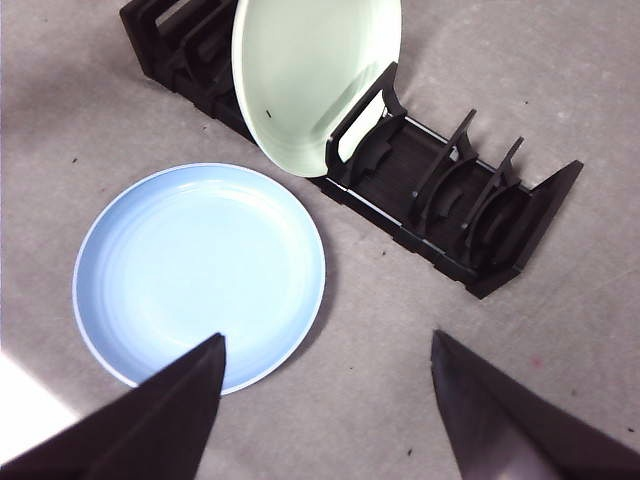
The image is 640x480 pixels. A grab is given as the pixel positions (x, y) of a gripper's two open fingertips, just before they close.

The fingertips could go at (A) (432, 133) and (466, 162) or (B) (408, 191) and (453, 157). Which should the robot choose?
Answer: A

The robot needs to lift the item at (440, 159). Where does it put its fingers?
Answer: [[420, 160], [448, 177]]

